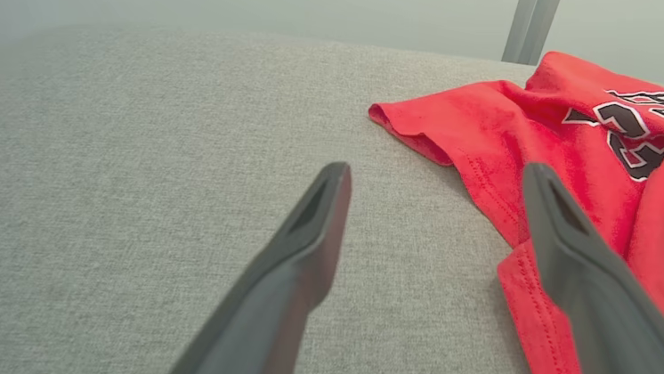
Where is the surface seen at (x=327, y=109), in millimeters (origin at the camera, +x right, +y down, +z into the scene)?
(-3, -59, 335)

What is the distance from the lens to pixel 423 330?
0.206m

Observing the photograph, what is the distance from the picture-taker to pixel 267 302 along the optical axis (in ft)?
0.244

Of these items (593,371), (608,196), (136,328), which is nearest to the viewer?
(593,371)

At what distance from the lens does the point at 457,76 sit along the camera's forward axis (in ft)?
1.322

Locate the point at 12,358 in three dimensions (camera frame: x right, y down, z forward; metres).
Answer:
(-0.127, 0.069, 0.201)

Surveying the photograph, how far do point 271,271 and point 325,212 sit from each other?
1.7cm

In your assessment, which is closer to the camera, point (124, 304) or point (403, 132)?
point (124, 304)

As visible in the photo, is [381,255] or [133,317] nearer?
[133,317]

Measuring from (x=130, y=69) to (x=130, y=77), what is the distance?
14 millimetres

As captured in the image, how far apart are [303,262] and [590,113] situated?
275 millimetres

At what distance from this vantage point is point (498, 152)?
0.902ft

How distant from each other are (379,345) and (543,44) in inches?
28.00

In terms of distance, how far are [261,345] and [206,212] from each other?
0.635ft

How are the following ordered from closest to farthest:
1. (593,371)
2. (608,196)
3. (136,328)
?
(593,371) → (136,328) → (608,196)

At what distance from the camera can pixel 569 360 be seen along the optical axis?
173 mm

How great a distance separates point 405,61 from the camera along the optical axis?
0.424 m

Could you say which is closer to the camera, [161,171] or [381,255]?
[381,255]

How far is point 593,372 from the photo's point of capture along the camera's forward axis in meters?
0.062

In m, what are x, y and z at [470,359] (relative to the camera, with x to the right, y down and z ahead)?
(0.063, 0.079, 0.196)

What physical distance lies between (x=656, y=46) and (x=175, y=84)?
81.2 cm

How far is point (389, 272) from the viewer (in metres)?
0.227

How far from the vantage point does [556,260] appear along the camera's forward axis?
75mm
